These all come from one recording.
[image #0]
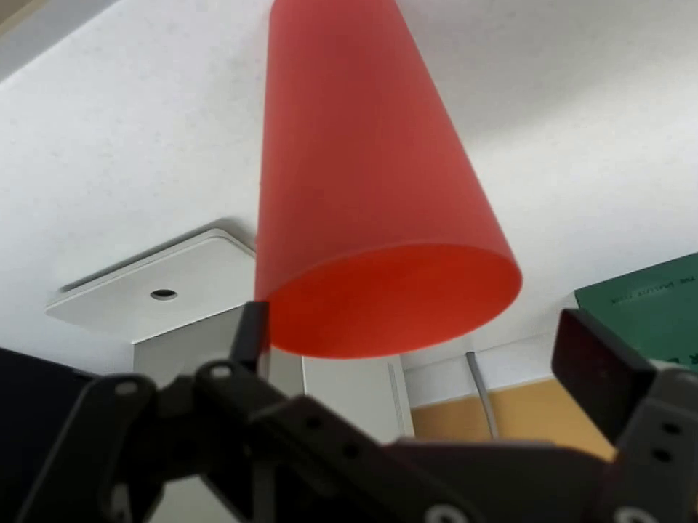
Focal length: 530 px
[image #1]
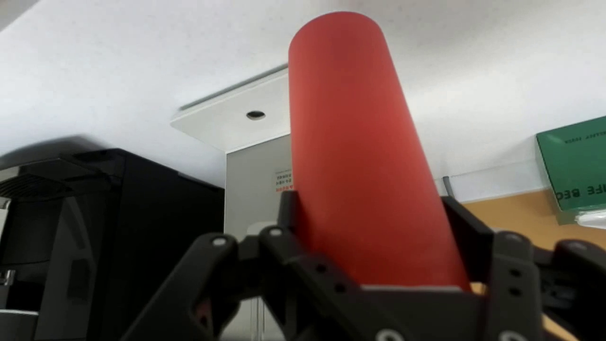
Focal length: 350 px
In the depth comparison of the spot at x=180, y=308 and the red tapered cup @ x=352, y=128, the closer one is the spot at x=180, y=308.
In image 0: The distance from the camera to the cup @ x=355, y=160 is 15.6 cm.
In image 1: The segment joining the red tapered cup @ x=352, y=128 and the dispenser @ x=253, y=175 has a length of 29.3 cm.
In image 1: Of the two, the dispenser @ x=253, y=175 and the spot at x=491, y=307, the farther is the dispenser @ x=253, y=175.
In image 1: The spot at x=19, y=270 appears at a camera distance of 48.7 cm.
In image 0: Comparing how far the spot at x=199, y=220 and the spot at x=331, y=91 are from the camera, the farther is the spot at x=199, y=220.
